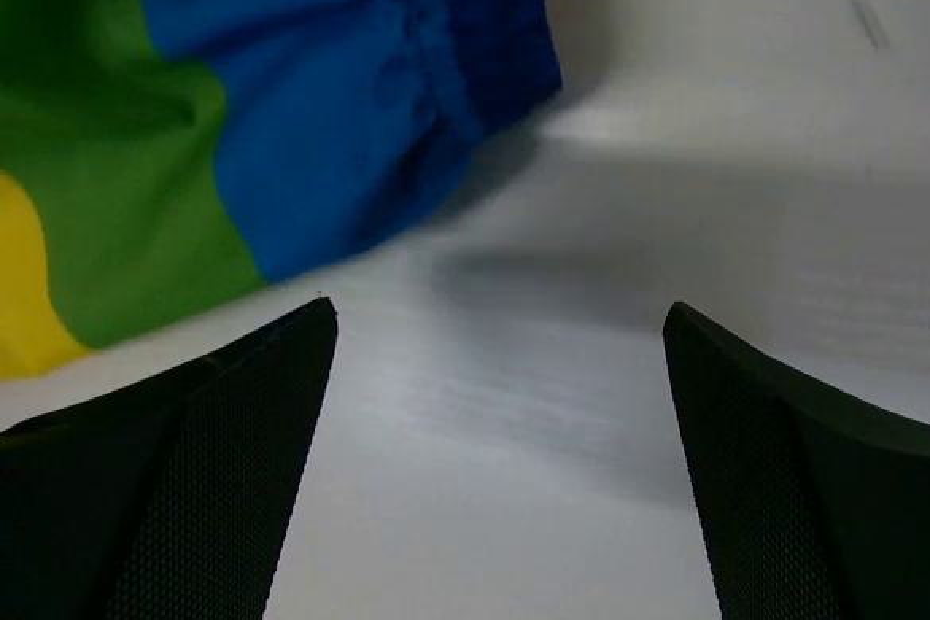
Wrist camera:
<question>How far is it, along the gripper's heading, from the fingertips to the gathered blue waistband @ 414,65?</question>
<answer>approx. 2.2 centimeters</answer>
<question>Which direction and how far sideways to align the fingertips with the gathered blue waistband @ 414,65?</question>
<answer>left 1.6 centimeters</answer>
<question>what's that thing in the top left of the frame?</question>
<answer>multicoloured piece of cloth</answer>
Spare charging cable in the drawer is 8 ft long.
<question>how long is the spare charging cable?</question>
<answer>The spare charging cable is 8 ft long.</answer>
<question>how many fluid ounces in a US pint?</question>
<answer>16 fluid ounces</answer>
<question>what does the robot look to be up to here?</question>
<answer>It looks like it's handling a piece of fabric on a white surface.</answer>
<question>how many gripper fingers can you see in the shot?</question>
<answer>Two gripper fingers are visible.</answer>
